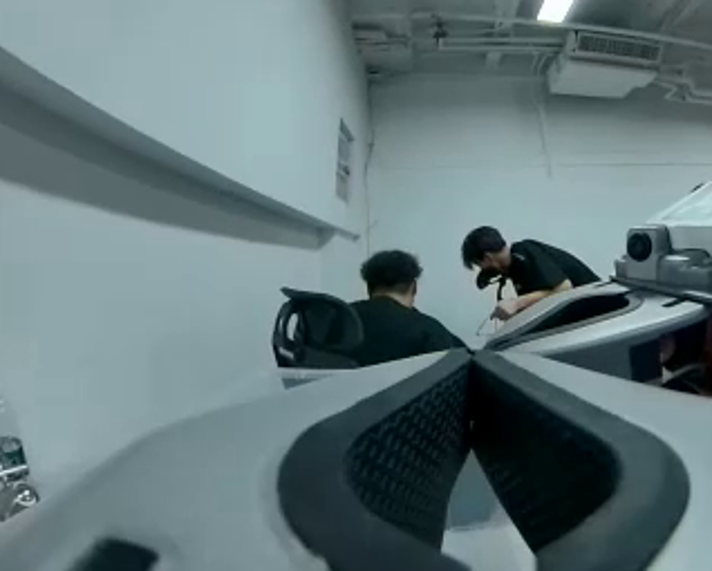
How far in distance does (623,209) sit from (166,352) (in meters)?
3.26

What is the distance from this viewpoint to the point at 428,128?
2.65m

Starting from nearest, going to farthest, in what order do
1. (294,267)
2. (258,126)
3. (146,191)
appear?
1. (146,191)
2. (258,126)
3. (294,267)

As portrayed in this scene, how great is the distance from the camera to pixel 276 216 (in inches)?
65.74

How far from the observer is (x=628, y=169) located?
2283mm

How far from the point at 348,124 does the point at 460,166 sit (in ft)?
3.40

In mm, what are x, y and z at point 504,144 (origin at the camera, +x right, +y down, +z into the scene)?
(1242, -1183, 2529)

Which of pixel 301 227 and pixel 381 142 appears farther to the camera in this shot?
pixel 381 142

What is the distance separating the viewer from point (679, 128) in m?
2.08

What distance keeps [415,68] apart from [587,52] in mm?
1534

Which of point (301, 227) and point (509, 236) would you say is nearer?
point (301, 227)

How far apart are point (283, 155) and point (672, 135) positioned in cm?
350.7

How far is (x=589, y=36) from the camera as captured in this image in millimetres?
1642

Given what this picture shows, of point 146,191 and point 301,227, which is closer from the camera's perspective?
point 146,191

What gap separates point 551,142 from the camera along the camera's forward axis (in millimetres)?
2433

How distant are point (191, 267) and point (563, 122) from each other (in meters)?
2.99

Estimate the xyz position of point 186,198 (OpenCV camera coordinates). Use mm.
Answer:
(-539, -246, 1061)

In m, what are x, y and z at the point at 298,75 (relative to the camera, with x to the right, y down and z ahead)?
(-0.307, -0.918, 1.384)

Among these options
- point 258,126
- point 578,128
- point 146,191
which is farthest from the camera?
point 578,128

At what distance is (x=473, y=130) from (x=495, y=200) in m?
0.65

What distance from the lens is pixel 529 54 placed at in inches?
89.37

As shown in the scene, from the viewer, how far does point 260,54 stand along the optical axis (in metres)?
1.06

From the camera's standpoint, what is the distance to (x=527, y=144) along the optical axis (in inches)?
97.86
